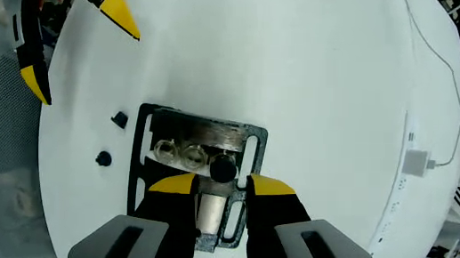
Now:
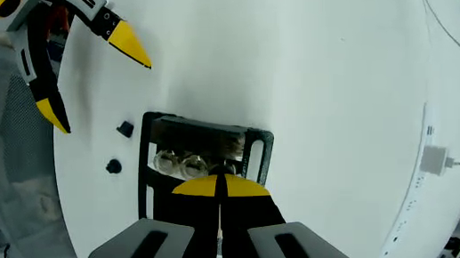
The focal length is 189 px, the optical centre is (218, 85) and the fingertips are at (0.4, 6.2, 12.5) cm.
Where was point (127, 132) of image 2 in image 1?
[121, 123]
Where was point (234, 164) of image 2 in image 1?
[234, 155]
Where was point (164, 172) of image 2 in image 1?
[163, 162]
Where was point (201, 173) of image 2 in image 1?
[202, 164]
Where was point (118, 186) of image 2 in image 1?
[107, 179]
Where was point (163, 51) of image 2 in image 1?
[158, 40]
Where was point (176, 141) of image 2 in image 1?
[177, 129]
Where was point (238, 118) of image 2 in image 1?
[232, 114]
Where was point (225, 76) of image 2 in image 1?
[220, 72]
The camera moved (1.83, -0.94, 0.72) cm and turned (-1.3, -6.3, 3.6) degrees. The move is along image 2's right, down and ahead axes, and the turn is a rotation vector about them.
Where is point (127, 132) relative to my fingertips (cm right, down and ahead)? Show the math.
Same point in image 1: (121, 123)
Lens distortion: noticeable, but triangulation still works here
Without the rotation = (121, 123) rotated by (1.3, 6.3, -3.6) degrees = (149, 122)
Disparity in x = 149 − 127 = 22 px
Pixels from centre = 149 − 218 = -69 px
Depth = (focal length × move right − pixels from centre × move ahead) ÷ disparity = (189 × 1.83 − (-69) × 0.72) ÷ 22 = (345.87 − (-49.68)) ÷ 22 = 395.55 ÷ 22 = 18.0 cm
Right of the camera ≈ -9.7 cm
Down from the camera ≈ 5.0 cm
From the fingertips = (right, down, depth) − fingertips = (-9.7, 5.0, 18.0) − (0.4, 6.2, 12.5) = (-10.1, -1.2, 5.5) cm
Between the fingers? no
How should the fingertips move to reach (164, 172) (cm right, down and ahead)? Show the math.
Same point in image 1: (163, 162)
Lens distortion: too large to triangulate
Estimated depth ≈ 13.6 cm
Right of the camera ≈ -4.4 cm
Down from the camera ≈ 6.9 cm
From the fingertips = (right, down, depth) − fingertips = (-4.4, 6.9, 13.6) − (0.4, 6.2, 12.5) = (-4.8, 0.7, 1.1) cm
Between the fingers? maybe
